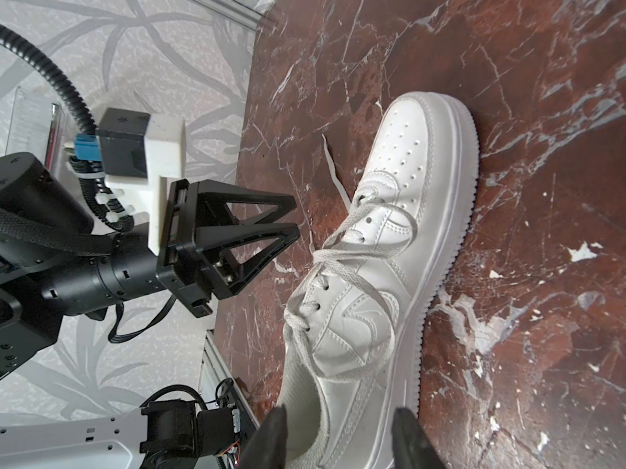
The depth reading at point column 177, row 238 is 0.245 m.
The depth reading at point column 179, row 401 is 0.513 m.
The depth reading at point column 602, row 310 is 0.154 m.
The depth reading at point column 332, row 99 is 0.417 m.
